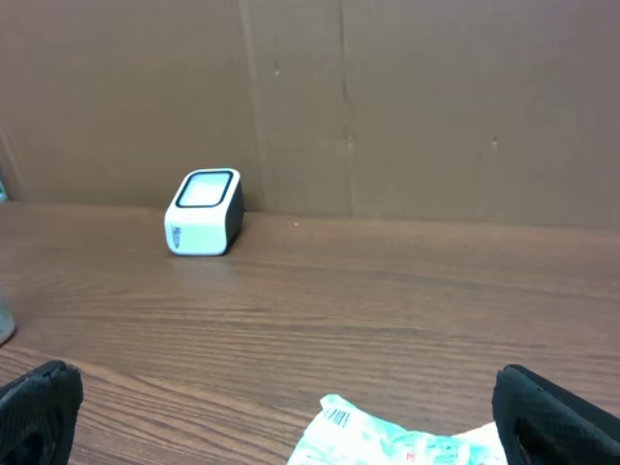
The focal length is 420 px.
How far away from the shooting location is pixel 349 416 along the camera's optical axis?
0.937 ft

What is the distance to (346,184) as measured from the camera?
644mm

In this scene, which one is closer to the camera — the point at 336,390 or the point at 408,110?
the point at 336,390

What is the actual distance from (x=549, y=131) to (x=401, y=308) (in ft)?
0.988

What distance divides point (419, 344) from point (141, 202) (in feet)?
2.029

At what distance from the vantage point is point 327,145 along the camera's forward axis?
62.7cm

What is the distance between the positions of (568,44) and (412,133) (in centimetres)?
19.8

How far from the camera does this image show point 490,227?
1.916 feet

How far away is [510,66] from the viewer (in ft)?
1.671

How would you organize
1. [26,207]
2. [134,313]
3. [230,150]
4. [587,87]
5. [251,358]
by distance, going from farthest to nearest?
[26,207] → [230,150] → [587,87] → [134,313] → [251,358]

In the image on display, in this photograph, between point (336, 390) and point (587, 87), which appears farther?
point (587, 87)

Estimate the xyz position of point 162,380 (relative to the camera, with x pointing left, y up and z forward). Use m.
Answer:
(0.131, -0.130, 0.365)

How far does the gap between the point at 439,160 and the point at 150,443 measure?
0.481m

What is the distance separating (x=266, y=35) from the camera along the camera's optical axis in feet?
1.921

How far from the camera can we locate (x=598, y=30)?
47.0 centimetres

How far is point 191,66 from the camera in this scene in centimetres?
64.4

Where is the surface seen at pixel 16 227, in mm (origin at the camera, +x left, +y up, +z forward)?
(540, 8, 746)

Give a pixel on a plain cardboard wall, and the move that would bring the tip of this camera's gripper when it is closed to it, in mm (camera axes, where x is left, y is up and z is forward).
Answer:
(428, 103), offset (-159, 204, 462)
